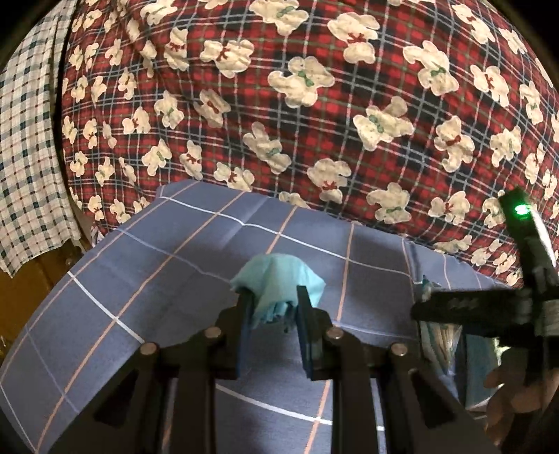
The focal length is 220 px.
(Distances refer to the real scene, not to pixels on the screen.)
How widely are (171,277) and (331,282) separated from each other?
16.4cm

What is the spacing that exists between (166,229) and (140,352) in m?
0.209

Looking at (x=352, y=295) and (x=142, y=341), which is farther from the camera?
(x=352, y=295)

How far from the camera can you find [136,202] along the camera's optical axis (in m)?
0.442

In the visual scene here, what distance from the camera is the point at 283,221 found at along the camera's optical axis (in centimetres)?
29.1

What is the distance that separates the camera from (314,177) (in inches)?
11.36

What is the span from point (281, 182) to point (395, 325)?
251 millimetres

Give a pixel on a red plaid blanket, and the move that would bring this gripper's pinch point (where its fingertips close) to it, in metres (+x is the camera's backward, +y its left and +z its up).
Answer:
[314, 105], offset (-0.085, -0.050, 0.194)

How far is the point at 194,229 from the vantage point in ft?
0.830

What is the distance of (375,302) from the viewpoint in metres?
0.201

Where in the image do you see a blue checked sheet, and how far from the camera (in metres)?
(175, 265), 0.202 metres

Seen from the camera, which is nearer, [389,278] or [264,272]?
[264,272]

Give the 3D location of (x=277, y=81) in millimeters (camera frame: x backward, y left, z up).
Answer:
(-207, -5, 190)

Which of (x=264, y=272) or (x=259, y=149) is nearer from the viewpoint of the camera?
(x=264, y=272)

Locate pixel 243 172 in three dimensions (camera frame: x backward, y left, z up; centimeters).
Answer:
(-33.7, 4.9, 10.9)

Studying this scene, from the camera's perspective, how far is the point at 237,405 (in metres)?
0.114

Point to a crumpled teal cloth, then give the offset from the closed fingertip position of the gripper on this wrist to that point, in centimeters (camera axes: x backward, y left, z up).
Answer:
[278,279], offset (1.9, -0.3, 1.3)

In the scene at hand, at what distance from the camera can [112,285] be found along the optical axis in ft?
0.543

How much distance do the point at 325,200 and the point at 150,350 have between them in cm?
29.3

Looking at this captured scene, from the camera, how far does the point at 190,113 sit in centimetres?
28.7
